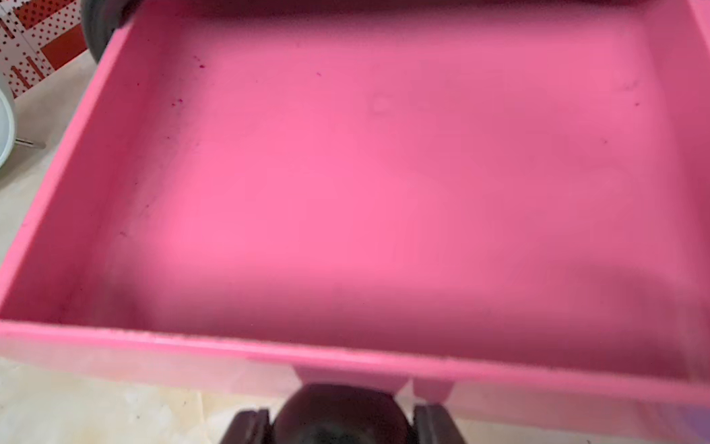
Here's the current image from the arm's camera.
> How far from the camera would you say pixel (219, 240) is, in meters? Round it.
0.14
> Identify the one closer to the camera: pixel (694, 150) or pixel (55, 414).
pixel (694, 150)
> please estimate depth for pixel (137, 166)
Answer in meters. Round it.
0.14
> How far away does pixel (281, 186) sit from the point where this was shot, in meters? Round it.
0.14
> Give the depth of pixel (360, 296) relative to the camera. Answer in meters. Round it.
0.13
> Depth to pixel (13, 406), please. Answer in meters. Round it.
0.25
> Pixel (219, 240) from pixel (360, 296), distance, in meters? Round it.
0.05
